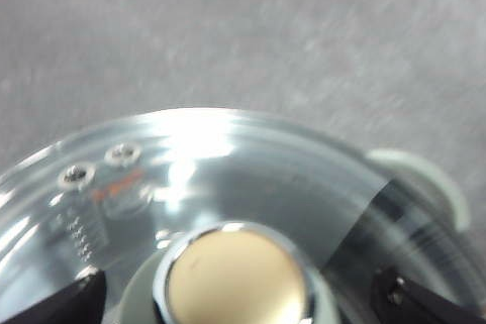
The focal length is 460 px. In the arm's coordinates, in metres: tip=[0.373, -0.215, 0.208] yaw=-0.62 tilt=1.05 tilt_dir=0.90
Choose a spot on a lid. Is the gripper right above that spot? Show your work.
Lid: pixel (102, 199)
Spot straight below the gripper: (240, 283)
Offset right in the picture ≈ -0.061 m
Offset up in the picture ≈ 0.072 m
Picture right, in the arm's axes = (cos(yaw), sin(yaw)) = (cos(-0.62), sin(-0.62)) = (0.814, -0.581)
Picture up, in the arm's axes = (-sin(yaw), cos(yaw)) = (0.581, 0.814)
Move = offset right × picture right + offset up × picture up = -0.061 × (0.814, -0.581) + 0.072 × (0.581, 0.814) = (-0.008, 0.094) m
Goal = tip + move = (0.373, -0.215) + (-0.008, 0.094) = (0.365, -0.121) m
Distance to move = √((-0.008)² + 0.094²) = 0.094 m
Lined up (within 0.02 m)? 0.094 ≥ 0.02, so no
